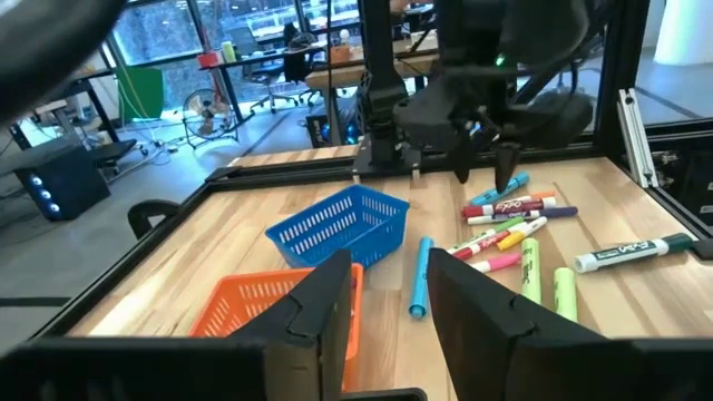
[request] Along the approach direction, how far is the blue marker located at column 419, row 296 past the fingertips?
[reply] 214 mm
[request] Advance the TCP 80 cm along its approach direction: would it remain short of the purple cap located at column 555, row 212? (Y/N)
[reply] N
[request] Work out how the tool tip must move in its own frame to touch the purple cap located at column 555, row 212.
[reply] Right by 240 mm, down by 111 mm, forward by 333 mm
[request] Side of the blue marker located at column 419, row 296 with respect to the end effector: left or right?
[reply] Right
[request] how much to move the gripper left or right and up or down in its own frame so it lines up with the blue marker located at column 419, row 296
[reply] Right by 50 mm, down by 157 mm
